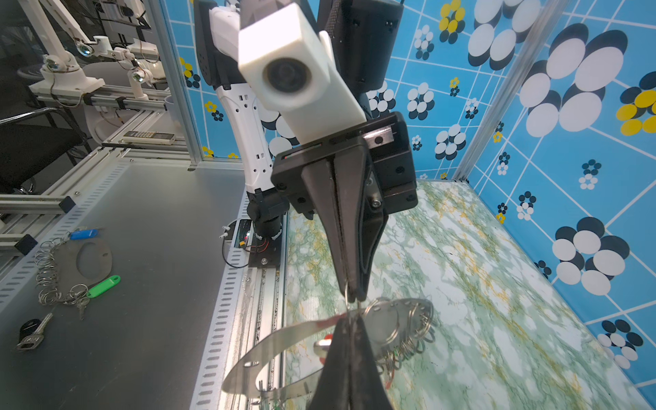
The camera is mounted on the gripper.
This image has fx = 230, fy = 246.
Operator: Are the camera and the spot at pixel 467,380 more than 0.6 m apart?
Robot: Nope
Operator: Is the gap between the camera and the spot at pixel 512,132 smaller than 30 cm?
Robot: Nope
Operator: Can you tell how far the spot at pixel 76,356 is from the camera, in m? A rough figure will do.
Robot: Around 0.36 m
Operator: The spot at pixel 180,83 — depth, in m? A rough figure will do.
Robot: Around 0.61 m
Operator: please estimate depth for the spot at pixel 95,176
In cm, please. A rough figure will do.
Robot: Around 63 cm
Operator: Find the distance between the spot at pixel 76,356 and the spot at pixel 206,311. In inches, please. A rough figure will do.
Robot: Around 7 in
